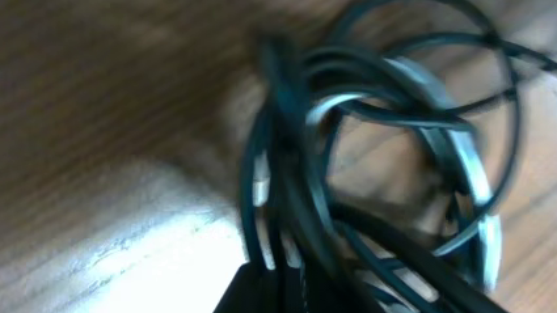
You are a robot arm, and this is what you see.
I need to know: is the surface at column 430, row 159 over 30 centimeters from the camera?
No.
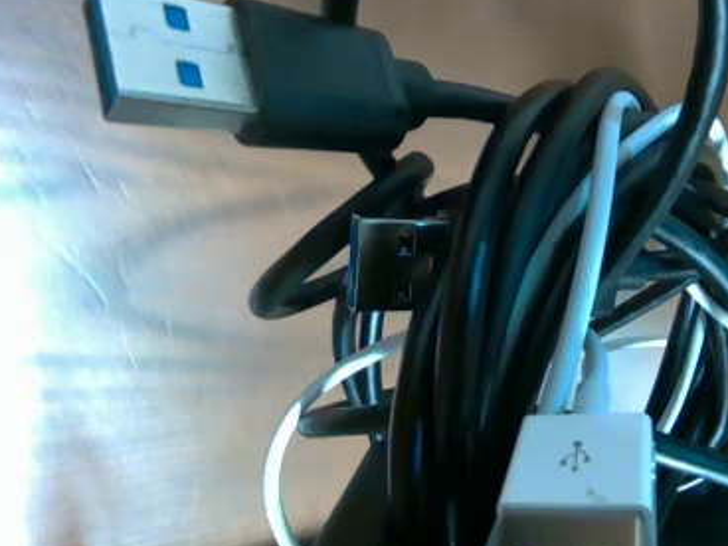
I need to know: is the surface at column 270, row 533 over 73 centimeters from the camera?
No.
